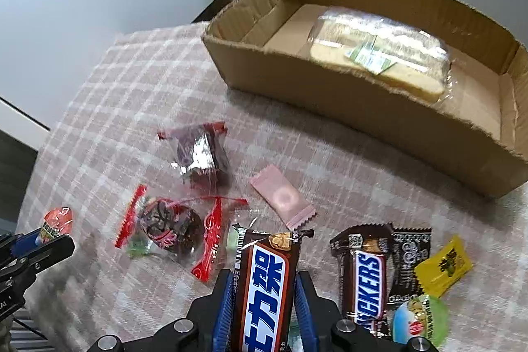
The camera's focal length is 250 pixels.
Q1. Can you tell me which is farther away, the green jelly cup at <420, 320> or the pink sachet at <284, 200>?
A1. pink sachet

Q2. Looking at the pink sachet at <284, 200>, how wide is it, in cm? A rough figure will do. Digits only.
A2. 2

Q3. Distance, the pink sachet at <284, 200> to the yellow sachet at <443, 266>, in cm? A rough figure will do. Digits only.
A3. 12

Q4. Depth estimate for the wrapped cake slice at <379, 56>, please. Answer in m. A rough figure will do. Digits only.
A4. 0.14

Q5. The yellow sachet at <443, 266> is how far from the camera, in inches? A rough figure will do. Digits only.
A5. 5

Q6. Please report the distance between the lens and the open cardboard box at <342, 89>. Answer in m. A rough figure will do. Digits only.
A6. 0.13

